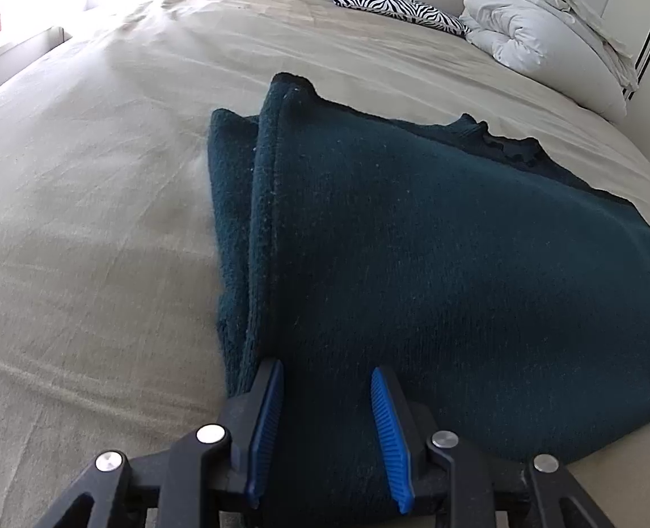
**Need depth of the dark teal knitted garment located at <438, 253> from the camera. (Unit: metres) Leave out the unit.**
0.154

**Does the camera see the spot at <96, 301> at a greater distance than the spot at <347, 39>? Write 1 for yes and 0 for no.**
0

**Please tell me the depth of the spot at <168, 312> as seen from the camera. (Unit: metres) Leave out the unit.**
0.114

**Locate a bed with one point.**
<41, 231>

